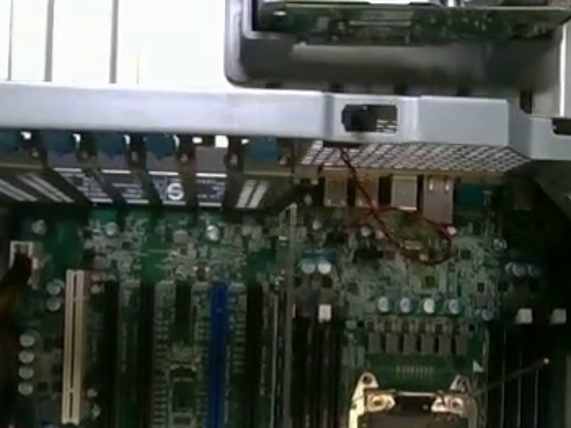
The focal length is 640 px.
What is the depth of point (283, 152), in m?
0.27
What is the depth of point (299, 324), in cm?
37.4
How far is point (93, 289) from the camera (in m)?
0.36
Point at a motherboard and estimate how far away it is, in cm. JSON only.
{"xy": [181, 332], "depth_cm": 37.6}
